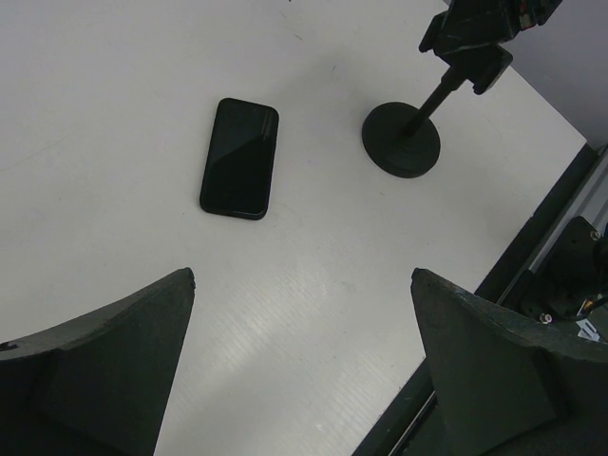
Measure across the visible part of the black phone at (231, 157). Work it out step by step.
Physical size ≈ 7.4 cm
Endpoints: (208, 153), (273, 164)
Size in the image = √((273 − 208)² + (164 − 153)²) = 66 px
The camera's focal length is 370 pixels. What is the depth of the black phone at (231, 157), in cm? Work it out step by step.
Depth = focal length × physical size ÷ size in the image = 370 × 7.4 ÷ 66 = 41.5 cm
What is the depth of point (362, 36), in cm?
55.6
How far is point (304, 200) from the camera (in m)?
0.442
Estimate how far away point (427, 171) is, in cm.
49.3
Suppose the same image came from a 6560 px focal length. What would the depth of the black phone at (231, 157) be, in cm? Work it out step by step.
Depth = focal length × physical size ÷ size in the image = 6560 × 7.4 ÷ 66 = 735.5 cm
